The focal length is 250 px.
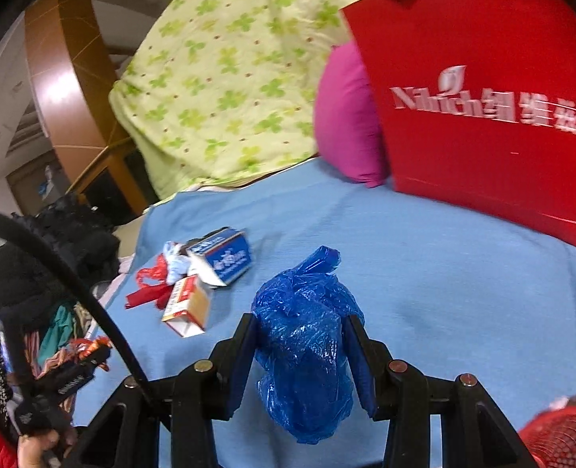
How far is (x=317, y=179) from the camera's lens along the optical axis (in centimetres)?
61.6

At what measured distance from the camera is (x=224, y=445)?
0.17m

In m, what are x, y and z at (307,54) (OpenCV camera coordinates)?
(0.062, -0.639, 0.697)

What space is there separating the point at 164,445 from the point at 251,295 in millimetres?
241

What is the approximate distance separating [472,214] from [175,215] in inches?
31.05

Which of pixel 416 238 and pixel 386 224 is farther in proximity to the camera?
pixel 386 224

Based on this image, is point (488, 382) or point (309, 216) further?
point (309, 216)

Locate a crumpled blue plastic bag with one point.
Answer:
(303, 340)

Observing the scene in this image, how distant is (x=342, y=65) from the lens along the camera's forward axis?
43.7 cm

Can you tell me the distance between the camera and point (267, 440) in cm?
16.4

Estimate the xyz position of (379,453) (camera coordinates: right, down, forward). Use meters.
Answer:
(0.072, 0.172, 0.124)

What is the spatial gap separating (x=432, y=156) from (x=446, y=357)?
0.862ft

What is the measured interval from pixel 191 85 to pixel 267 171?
0.59 m

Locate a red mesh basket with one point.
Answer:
(568, 443)

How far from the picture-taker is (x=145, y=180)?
1.10 metres

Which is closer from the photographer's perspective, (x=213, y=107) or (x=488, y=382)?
(x=488, y=382)

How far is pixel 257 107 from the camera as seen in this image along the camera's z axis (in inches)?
37.28

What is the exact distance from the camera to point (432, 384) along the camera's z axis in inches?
2.43

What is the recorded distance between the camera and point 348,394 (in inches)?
4.06

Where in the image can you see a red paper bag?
(484, 105)

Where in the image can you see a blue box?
[227, 258]
